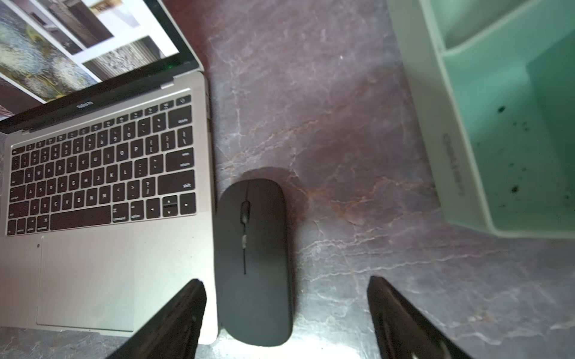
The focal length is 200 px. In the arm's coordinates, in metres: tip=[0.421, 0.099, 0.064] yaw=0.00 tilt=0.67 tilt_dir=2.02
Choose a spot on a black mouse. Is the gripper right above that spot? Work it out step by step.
Black mouse: pixel (253, 264)
Spot straight below the gripper: (309, 260)
Offset right in the picture ≈ -0.040 m
Offset up in the picture ≈ -0.004 m
Picture right, in the arm's axes = (cos(yaw), sin(yaw)) = (cos(0.00), sin(0.00)) = (1.000, 0.000)
Picture up, in the arm's axes = (-sin(yaw), cos(yaw)) = (0.000, 1.000)
Move = offset right × picture right + offset up × picture up = -0.040 × (1.000, 0.000) + (-0.004) × (0.000, 1.000) = (-0.040, -0.004) m
Target = tip + move = (0.421, 0.099) + (-0.040, -0.004) = (0.381, 0.095) m
Length of the move = √((-0.040)² + (-0.004)²) = 0.040 m
Lined up (within 0.02 m)? 0.040 ≥ 0.02, so no
